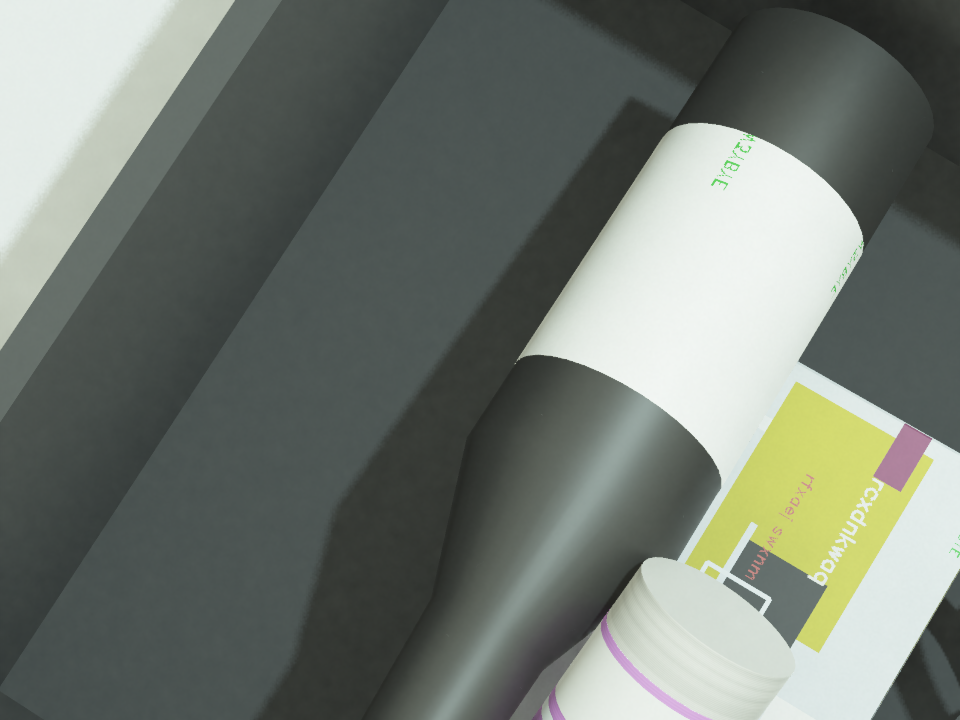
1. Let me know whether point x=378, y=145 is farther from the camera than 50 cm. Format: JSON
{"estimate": true}
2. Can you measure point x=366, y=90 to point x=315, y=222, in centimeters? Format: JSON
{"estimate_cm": 4.7}
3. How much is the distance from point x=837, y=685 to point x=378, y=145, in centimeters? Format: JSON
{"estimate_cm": 21.6}
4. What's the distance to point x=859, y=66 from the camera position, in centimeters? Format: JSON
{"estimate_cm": 56.8}
